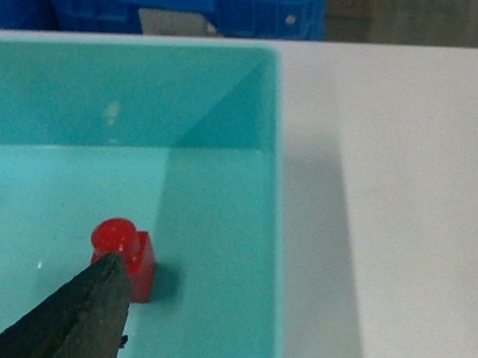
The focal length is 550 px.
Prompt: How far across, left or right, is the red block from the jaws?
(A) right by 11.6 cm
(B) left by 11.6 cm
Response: (B)

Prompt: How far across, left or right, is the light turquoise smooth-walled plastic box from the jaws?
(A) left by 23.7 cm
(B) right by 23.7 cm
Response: (A)

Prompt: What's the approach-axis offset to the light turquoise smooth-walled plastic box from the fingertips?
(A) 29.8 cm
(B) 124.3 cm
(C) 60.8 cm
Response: (A)

